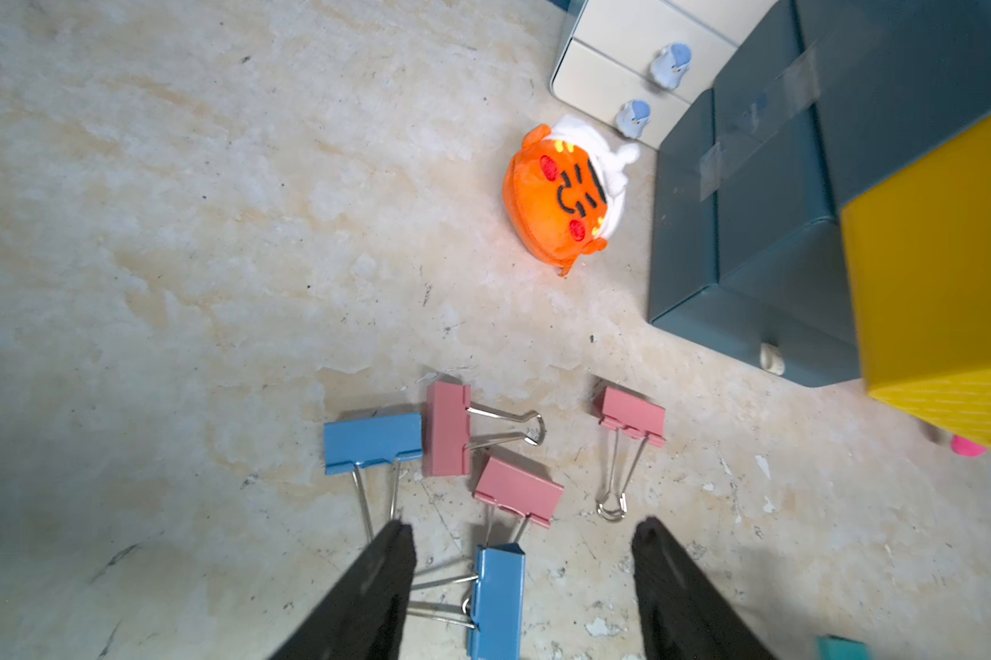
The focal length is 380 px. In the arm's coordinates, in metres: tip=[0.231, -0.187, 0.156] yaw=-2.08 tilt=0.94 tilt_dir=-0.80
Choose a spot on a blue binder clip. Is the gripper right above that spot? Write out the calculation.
Blue binder clip: at (367, 442)
Going straight down, the gripper lands at: (437, 516)
Offset right in the image: about -0.044 m
Offset up in the image: about 0.035 m
Image right, in the arm's axes = (cos(yaw), sin(yaw)) = (cos(-2.08), sin(-2.08)) = (-0.487, -0.873)
Image up, in the arm's axes = (-sin(yaw), cos(yaw)) = (0.873, -0.487)
Move = offset right * image right + offset up * image up = -0.044 * (-0.487, -0.873) + 0.035 * (0.873, -0.487) = (0.052, 0.021) m
New position = tip + move = (0.231, -0.187) + (0.052, 0.021) = (0.283, -0.166) m
Distance to move = sqrt(0.052^2 + 0.021^2) = 0.056 m
Lined up (within 0.02 m)? 0.056 >= 0.02, so no
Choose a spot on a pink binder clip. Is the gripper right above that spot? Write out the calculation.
Pink binder clip: at (450, 407)
Going straight down, the gripper lands at: (437, 516)
Offset right in the image: about 0.001 m
Offset up in the image: about 0.056 m
Image right, in the arm's axes = (cos(yaw), sin(yaw)) = (cos(-2.08), sin(-2.08)) = (-0.487, -0.873)
Image up, in the arm's axes = (-sin(yaw), cos(yaw)) = (0.873, -0.487)
Move = offset right * image right + offset up * image up = 0.001 * (-0.487, -0.873) + 0.056 * (0.873, -0.487) = (0.048, -0.028) m
New position = tip + move = (0.231, -0.187) + (0.048, -0.028) = (0.279, -0.215) m
Distance to move = sqrt(0.048^2 + (-0.028)^2) = 0.056 m
Lined up (within 0.02 m)? 0.056 >= 0.02, so no
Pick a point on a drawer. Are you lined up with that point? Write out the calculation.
Drawer: at (595, 84)
Going straight down, the gripper lands at: (437, 516)
Offset right in the image: about 0.111 m
Offset up in the image: about 0.351 m
Image right, in the arm's axes = (cos(yaw), sin(yaw)) = (cos(-2.08), sin(-2.08)) = (-0.487, -0.873)
Image up, in the arm's axes = (-sin(yaw), cos(yaw)) = (0.873, -0.487)
Move = offset right * image right + offset up * image up = 0.111 * (-0.487, -0.873) + 0.351 * (0.873, -0.487) = (0.252, -0.268) m
New position = tip + move = (0.231, -0.187) + (0.252, -0.268) = (0.483, -0.455) m
Distance to move = sqrt(0.252^2 + (-0.268)^2) = 0.368 m
Lined up (within 0.02 m)? 0.368 >= 0.02, so no
